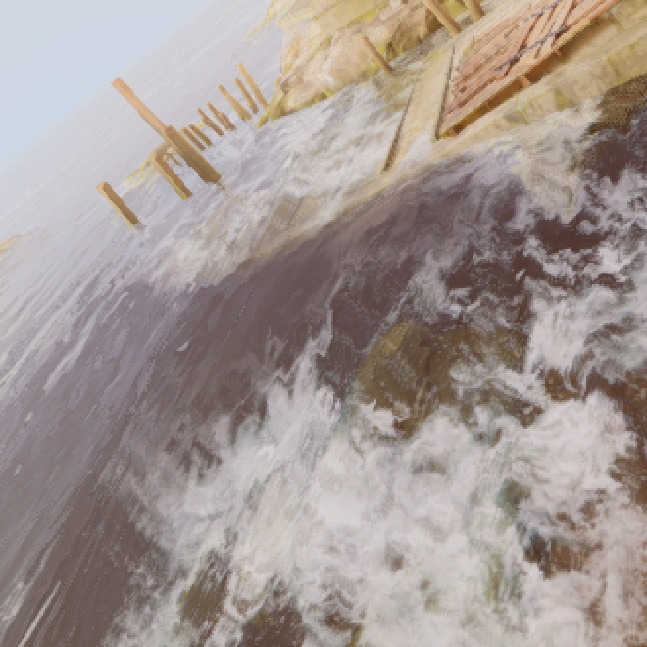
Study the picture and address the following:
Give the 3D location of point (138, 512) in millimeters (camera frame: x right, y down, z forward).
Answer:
(-3444, 3476, 13549)

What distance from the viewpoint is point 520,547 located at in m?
6.24

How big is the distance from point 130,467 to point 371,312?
6572 millimetres

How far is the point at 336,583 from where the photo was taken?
813 centimetres

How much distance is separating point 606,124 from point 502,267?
3.59m

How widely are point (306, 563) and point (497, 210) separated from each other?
22.1 feet

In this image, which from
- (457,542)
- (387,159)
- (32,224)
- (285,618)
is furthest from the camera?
(32,224)

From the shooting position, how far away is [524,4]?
1446cm

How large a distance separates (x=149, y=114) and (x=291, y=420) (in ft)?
57.5

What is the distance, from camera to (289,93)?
970 inches

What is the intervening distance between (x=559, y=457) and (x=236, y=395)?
27.7 ft

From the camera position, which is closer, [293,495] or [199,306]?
[293,495]

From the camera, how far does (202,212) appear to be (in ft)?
87.6

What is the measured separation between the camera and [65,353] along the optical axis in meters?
25.1

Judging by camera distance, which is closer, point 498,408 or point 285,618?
point 498,408

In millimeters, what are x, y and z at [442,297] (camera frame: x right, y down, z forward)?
(2132, -511, 11033)

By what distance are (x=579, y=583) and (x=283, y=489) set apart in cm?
527

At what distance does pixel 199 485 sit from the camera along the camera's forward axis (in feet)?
40.8

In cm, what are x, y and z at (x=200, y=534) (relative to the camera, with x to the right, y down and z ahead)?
(-188, 328, 1131)

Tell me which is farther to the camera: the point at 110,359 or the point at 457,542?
the point at 110,359

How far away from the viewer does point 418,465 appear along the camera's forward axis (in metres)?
8.29

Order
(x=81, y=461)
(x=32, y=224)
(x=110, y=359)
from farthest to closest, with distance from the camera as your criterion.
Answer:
(x=32, y=224) → (x=110, y=359) → (x=81, y=461)

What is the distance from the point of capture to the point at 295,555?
8.78 meters
